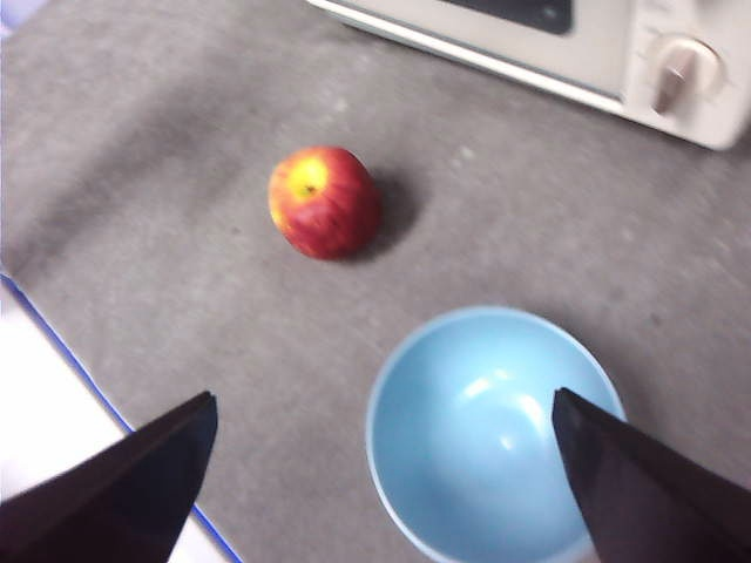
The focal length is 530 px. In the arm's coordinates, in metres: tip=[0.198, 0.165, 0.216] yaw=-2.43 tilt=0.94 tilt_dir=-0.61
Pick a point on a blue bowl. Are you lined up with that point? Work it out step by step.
Blue bowl: pixel (465, 462)
Going straight down, the gripper lands at: (497, 507)
Error right in the image ≈ -0.016 m
Error up in the image ≈ 0.024 m
Image right, in the arm's axes = (cos(yaw), sin(yaw)) = (cos(-2.43), sin(-2.43)) = (-0.757, -0.653)
Image up, in the arm's axes = (-sin(yaw), cos(yaw)) = (0.653, -0.757)
Move = error right × image right + error up × image up = -0.016 × (-0.757, -0.653) + 0.024 × (0.653, -0.757) = (0.028, -0.008) m
New position = tip + move = (0.198, 0.165) + (0.028, -0.008) = (0.226, 0.157) m
Distance to move = √(0.028² + (-0.008)²) = 0.029 m
Lined up (within 0.02 m)? 0.029 ≥ 0.02, so no
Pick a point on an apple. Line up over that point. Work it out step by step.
Apple: pixel (324, 198)
Going straight down, the gripper lands at: (497, 507)
Error right in the image ≈ -0.082 m
Error up in the image ≈ 0.173 m
Image right, in the arm's axes = (cos(yaw), sin(yaw)) = (cos(-2.43), sin(-2.43)) = (-0.757, -0.653)
Image up, in the arm's axes = (-sin(yaw), cos(yaw)) = (0.653, -0.757)
Move = error right × image right + error up × image up = -0.082 × (-0.757, -0.653) + 0.173 × (0.653, -0.757) = (0.175, -0.077) m
New position = tip + move = (0.198, 0.165) + (0.175, -0.077) = (0.373, 0.088) m
Distance to move = √(0.175² + (-0.077)²) = 0.191 m
Already lined up (within 0.02 m)? 0.191 ≥ 0.02, so no
